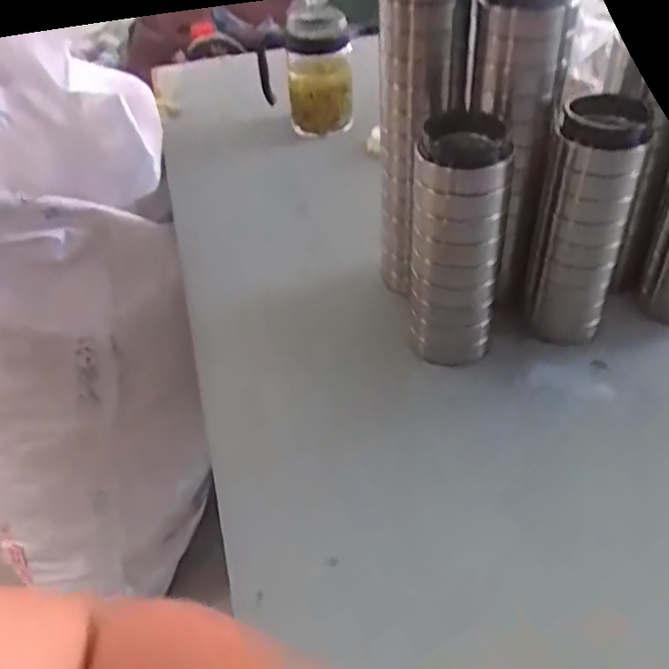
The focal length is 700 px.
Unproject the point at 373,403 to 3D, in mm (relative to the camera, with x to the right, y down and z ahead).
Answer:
(32, 57, 575)

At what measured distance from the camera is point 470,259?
51.2 cm

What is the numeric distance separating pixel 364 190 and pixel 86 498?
0.569 meters

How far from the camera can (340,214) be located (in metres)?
0.943

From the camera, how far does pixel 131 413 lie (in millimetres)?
885

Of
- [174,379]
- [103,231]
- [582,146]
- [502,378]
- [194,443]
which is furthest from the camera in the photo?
[194,443]

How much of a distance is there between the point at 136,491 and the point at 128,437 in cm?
11.5

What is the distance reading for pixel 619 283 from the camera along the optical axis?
24.48 inches

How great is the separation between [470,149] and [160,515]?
0.766 meters

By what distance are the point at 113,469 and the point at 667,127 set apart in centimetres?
76.7

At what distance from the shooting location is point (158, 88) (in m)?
0.961

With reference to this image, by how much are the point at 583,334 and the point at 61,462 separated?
69.4 centimetres

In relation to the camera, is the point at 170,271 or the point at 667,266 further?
the point at 170,271

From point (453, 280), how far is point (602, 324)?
16.5 cm

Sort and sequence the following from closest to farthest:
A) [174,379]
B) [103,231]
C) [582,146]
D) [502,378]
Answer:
[582,146]
[502,378]
[103,231]
[174,379]

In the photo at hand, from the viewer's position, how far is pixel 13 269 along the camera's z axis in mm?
793

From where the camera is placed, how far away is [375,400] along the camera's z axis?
1.889 ft

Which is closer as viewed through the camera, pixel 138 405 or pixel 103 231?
pixel 103 231

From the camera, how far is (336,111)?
0.876 m

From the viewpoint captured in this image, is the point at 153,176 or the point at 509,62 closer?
the point at 509,62

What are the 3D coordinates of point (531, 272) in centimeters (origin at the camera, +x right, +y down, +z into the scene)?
(16.2, -5.1, 57.6)

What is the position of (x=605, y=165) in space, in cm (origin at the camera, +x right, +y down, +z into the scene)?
(19.1, -11.9, 49.8)

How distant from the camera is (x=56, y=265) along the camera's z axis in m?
0.794
